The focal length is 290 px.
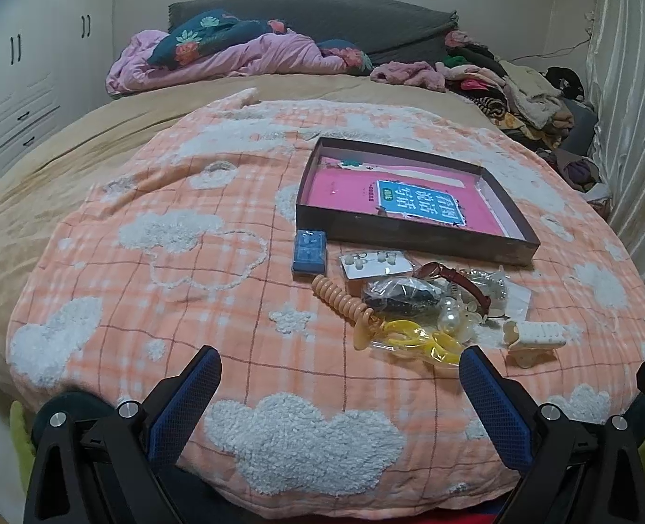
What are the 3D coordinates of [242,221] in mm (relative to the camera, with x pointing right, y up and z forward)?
(-95, 49, 334)

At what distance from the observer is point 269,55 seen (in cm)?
122.2

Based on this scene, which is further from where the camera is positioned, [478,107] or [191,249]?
[478,107]

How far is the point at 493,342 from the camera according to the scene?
242mm

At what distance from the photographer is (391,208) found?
0.373m

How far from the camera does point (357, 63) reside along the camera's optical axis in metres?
1.339

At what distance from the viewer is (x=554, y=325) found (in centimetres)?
21.9

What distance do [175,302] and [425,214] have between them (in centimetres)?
32.2

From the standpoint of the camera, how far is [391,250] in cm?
29.7

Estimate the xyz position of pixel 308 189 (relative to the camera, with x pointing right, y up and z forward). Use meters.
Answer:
(-0.019, 0.097, 0.380)

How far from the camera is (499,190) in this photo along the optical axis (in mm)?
407

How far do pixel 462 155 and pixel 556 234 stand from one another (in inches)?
11.87

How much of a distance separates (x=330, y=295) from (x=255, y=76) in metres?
1.434

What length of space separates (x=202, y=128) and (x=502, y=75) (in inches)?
74.92

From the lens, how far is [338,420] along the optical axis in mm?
196

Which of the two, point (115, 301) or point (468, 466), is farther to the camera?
point (115, 301)

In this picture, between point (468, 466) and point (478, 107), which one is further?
point (478, 107)
